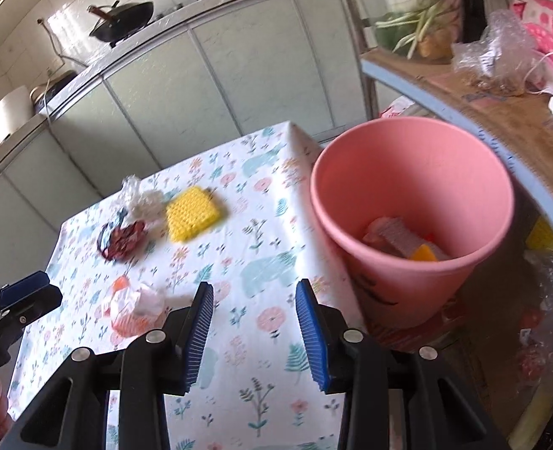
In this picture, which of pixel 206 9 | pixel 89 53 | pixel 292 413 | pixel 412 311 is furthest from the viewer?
pixel 89 53

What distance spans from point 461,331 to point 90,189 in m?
1.440

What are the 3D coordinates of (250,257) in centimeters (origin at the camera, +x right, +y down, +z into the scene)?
(-2.4, 3.1, 24.5)

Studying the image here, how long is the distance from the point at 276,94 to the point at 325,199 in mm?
834

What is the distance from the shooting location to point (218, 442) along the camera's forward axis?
134 millimetres

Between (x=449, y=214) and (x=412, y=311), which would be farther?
(x=449, y=214)

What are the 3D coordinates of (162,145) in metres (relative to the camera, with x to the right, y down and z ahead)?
(-0.483, -0.344, 1.002)

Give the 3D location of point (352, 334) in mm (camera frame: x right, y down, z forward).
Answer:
(26, 37, 80)

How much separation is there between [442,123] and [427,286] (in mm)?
207

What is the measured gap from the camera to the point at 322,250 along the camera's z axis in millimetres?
217

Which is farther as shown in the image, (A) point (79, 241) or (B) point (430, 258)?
(A) point (79, 241)

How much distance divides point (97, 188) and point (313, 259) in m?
1.268

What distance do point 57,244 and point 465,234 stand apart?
2.404ft

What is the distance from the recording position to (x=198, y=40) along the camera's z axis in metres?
0.736

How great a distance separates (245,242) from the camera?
0.261 meters

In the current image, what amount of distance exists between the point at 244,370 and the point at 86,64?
178.1 centimetres

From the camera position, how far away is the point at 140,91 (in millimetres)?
815

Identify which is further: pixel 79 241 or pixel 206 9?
pixel 206 9

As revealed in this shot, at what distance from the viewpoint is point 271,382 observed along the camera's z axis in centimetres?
16.1

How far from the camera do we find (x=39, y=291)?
0.119m

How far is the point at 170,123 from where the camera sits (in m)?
0.944

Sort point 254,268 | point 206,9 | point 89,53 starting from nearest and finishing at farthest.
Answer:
point 254,268
point 206,9
point 89,53

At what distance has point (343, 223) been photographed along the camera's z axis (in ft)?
1.154
